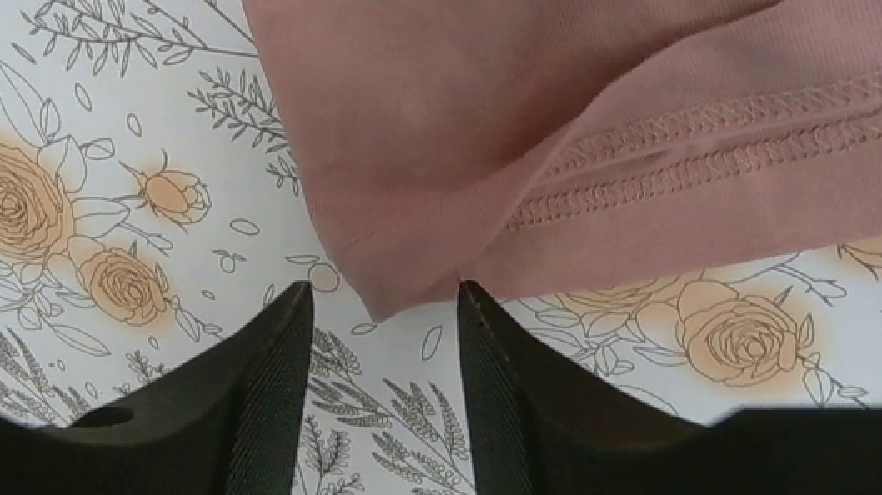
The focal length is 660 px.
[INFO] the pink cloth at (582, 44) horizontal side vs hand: right
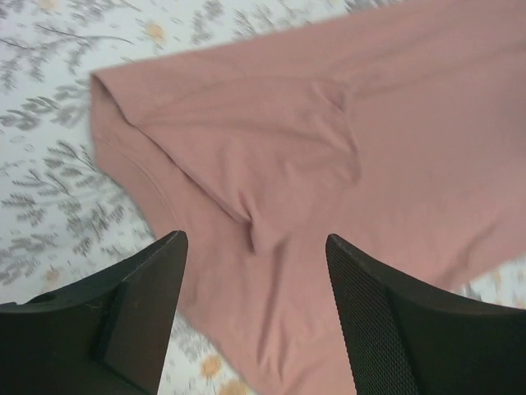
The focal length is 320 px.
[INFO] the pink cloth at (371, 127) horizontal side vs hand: right
